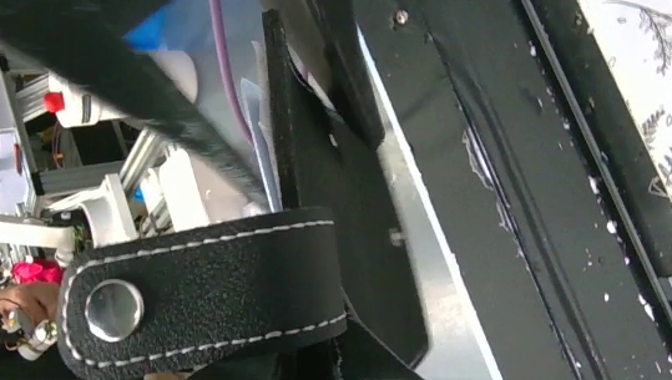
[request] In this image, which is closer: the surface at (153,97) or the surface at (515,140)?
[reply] surface at (153,97)
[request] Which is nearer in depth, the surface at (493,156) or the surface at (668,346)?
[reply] surface at (668,346)
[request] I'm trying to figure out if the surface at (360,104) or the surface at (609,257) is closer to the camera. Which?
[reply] surface at (360,104)
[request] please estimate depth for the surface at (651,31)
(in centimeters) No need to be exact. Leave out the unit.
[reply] 28
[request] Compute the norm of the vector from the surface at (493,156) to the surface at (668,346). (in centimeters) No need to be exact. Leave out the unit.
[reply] 15
